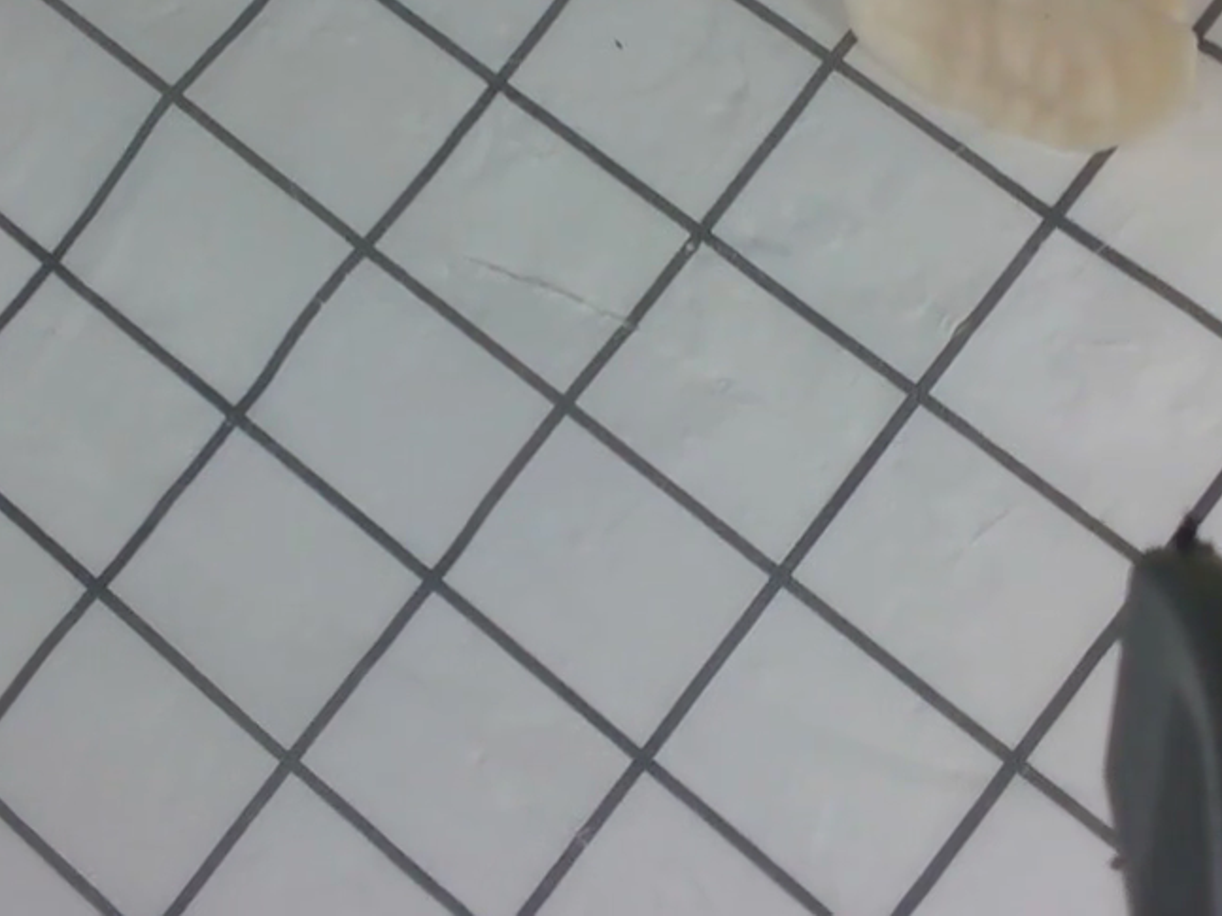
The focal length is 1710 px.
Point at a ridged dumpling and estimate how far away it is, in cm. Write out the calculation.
Position in the image: (1020, 44)
Endpoints: (847, 14), (1194, 72)
Span in pixels = √((1194 - 847)² + (72 - 14)²) = 352 px
Real span ≈ 5.9 cm
Distance = focal length · real span / span in pixels = 1710 · 5.9 / 352 = 28.7 cm
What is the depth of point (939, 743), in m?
0.29
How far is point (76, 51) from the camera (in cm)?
34.1
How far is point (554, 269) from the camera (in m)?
0.32
